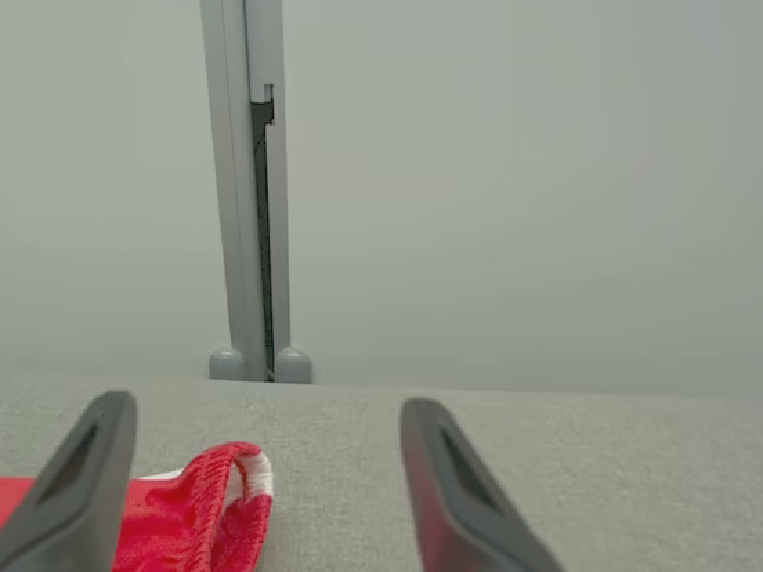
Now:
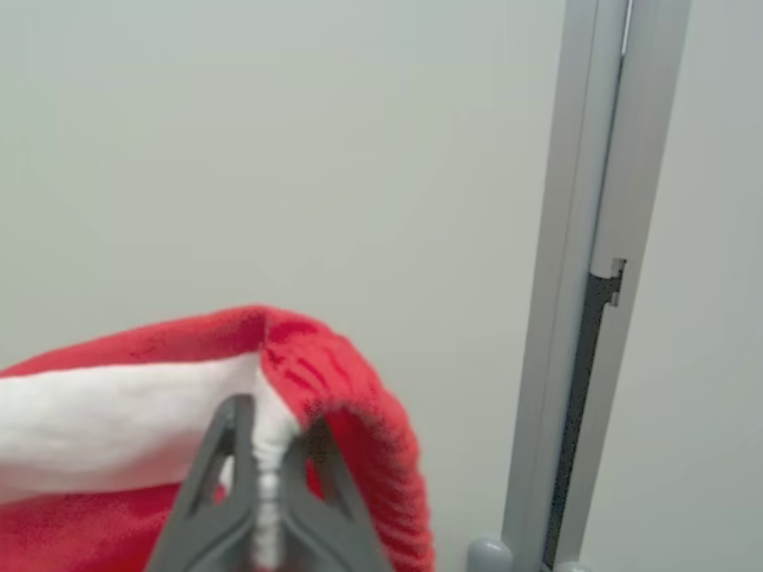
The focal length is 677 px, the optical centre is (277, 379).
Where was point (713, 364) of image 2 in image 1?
[350, 160]
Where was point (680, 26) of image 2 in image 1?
out of view
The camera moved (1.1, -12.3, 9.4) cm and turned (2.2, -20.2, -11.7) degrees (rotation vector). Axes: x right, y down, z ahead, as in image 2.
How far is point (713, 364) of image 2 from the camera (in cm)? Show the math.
Same point in image 1: (350, 160)
Lens distortion: small
Corrected for the turn = (350, 160) rotated by (-2.2, 20.2, 11.7) degrees = (656, 211)
Parallax in y = 211 - 364 = -153 px
Pixels from centre = 211 - 379 = -168 px
Depth = (focal length * move down - pixels from centre * move ahead) / parallax = (677 * (-12.3) - (-168) * 9.4) / (-153) = (-8327.1 - (-1579.2)) / (-153) = -6747.9 / (-153) = 44.1 cm
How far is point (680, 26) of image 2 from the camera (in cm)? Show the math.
Same point in image 1: out of view, so can't triangulate
Depth ~ 39.1 cm
